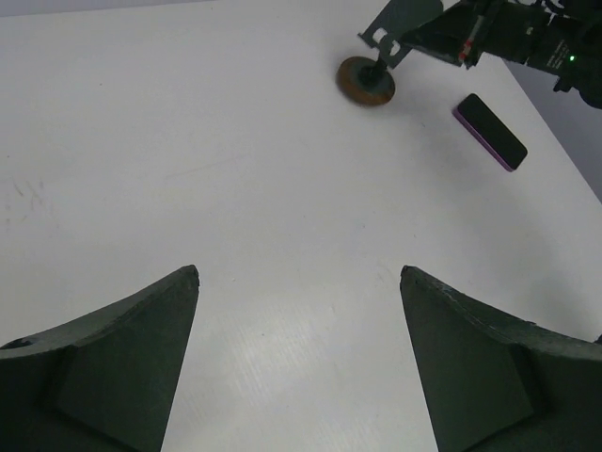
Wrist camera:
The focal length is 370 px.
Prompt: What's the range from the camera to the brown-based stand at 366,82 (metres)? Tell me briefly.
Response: I'd estimate 0.548 m.

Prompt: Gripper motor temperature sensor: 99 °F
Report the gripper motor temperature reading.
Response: 99 °F

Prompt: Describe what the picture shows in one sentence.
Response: Two dark gripper fingers reach over a white tabletop that holds a round brown object and a black rectangular block with a pinkish-purple edge, with a dark mechanical device at the upper right.

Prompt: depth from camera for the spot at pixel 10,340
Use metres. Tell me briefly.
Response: It's roughly 0.325 m from the lens.

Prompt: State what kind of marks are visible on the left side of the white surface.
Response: Faint scuffs and scratches

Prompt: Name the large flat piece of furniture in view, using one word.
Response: Table

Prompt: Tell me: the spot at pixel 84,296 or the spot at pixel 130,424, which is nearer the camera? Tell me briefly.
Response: It looks like the spot at pixel 130,424 is nearer.

